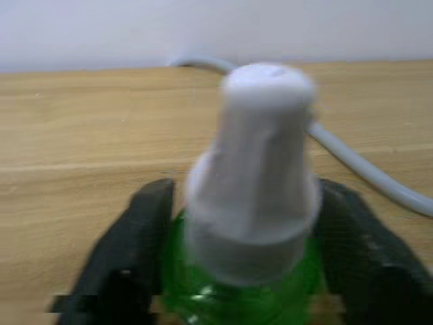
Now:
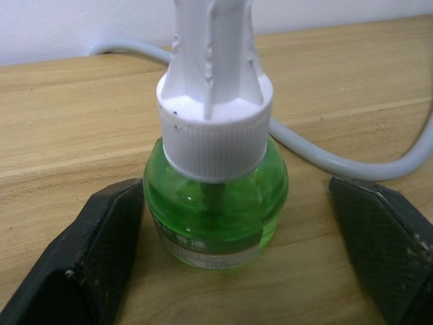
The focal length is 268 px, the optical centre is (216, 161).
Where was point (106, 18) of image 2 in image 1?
[192, 36]
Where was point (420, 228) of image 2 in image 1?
on the gripper
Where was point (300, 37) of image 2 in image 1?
[371, 67]
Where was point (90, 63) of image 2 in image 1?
[172, 74]
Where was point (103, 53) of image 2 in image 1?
[183, 65]
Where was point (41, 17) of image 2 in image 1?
[138, 32]
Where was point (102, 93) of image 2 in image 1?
[184, 103]
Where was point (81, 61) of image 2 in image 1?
[164, 71]
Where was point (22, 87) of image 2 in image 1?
[114, 89]
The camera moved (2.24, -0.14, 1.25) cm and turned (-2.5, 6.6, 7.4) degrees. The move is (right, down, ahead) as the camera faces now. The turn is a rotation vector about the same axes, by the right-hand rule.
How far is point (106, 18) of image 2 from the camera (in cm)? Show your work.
Same point in image 1: (192, 36)
Lens distortion: small
With the camera's turn undone = (192, 36) rotated by (2.5, -6.6, -7.4) degrees = (142, 25)
Shift in x = 142 - 106 = 36 px
Pixels from centre = 142 - 216 = -74 px
Depth = (focal length × move right - pixels from centre × move ahead) / shift = (268 × 2.24 - (-74) × 1.25) / 36 = (600.32 - (-92.5)) / 36 = 692.82 / 36 = 19.2 cm
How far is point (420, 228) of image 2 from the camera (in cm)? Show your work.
Same point in image 1: it moves with the camera, so can't triangulate
Estimated depth ≈ 6.2 cm
